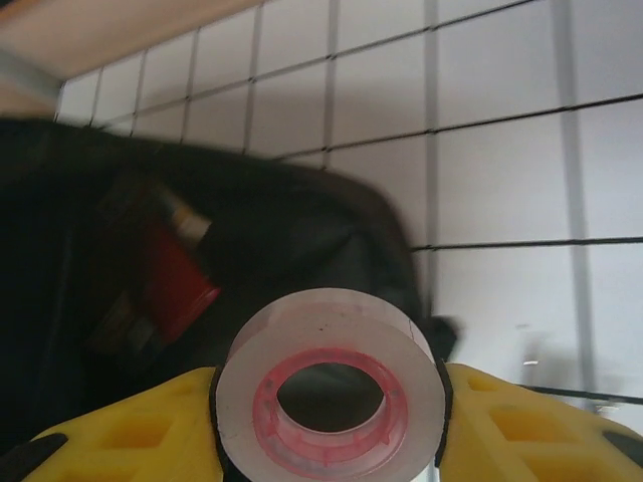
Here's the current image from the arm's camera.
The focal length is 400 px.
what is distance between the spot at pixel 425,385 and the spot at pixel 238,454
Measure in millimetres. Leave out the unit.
42
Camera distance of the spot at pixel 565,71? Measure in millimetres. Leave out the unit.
295
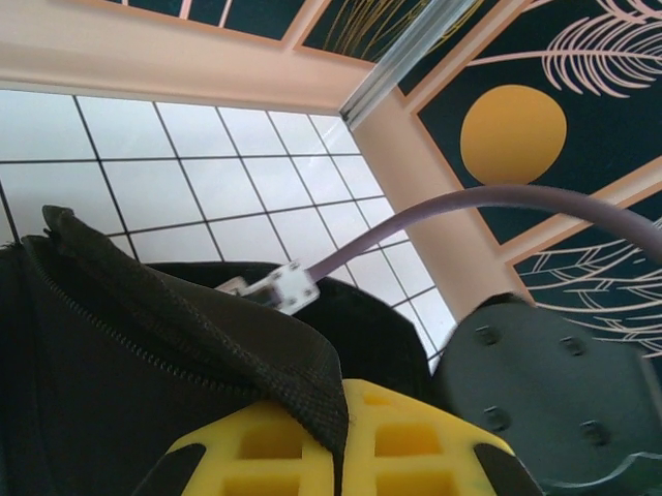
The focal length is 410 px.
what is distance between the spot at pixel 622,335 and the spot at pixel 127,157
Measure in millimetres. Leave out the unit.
772
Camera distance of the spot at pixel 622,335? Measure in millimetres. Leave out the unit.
644
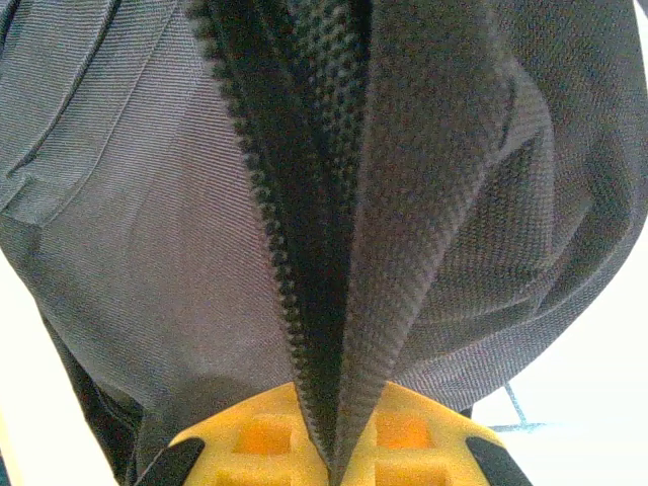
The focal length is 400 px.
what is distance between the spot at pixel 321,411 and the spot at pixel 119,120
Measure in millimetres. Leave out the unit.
153
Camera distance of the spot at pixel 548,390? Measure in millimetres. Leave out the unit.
168
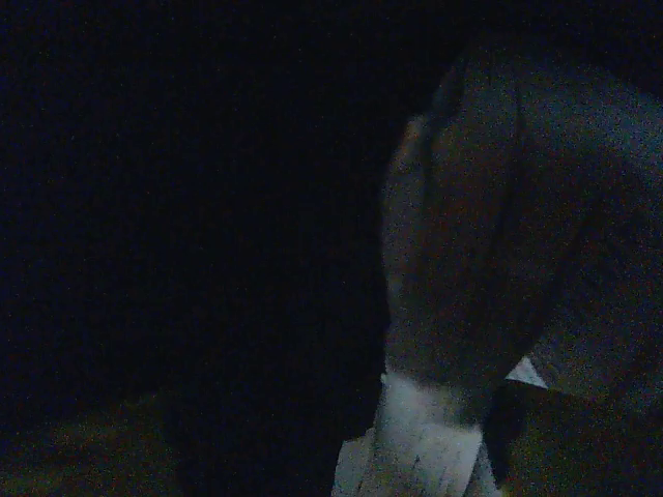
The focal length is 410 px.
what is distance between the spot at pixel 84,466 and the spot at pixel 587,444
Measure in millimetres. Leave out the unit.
80
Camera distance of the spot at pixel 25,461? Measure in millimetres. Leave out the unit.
62
